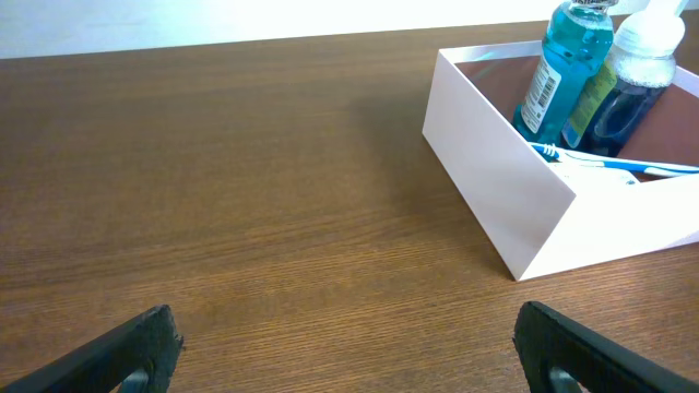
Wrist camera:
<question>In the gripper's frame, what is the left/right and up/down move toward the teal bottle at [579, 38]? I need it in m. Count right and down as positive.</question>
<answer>+0.172, -0.063</answer>
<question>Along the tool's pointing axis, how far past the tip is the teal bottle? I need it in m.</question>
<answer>0.221</answer>
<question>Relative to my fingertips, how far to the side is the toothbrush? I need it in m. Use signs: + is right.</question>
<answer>+0.259</answer>
